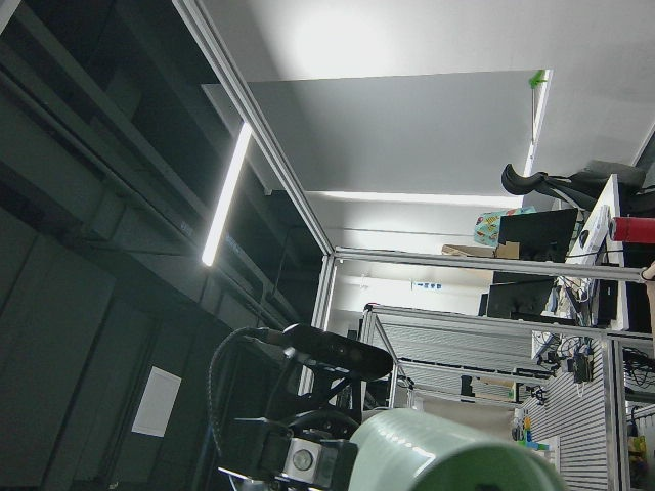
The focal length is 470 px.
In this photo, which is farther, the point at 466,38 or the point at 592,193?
the point at 466,38

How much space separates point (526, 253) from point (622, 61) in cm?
165.9

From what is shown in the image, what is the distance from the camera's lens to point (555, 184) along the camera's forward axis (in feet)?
8.31

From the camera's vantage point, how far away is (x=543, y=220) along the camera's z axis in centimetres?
206.4

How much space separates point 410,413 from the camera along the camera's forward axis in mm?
231

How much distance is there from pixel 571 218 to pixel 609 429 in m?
0.85

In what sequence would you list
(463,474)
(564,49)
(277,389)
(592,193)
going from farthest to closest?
1. (564,49)
2. (592,193)
3. (277,389)
4. (463,474)

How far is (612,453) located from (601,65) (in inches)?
95.17

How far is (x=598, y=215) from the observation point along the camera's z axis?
7.310 ft

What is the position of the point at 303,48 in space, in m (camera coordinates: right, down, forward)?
(-0.172, -1.383, 3.342)

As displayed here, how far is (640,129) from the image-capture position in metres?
3.38

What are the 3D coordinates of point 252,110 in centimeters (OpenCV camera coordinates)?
(-14.4, -25.4, 90.1)

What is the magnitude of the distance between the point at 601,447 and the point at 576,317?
67.8cm

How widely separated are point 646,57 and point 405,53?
4.799 feet

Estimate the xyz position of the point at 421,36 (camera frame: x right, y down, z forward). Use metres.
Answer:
(0.604, -1.344, 3.053)

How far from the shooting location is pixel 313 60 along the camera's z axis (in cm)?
342.0

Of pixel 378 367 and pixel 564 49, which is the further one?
pixel 564 49

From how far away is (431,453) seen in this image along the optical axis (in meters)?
0.17

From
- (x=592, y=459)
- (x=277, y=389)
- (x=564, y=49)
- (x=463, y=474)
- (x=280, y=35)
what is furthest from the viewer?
(x=280, y=35)

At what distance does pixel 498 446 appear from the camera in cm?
18.0

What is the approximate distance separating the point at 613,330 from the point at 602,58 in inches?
78.11

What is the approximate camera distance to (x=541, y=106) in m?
3.44

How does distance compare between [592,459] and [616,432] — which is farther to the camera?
[592,459]
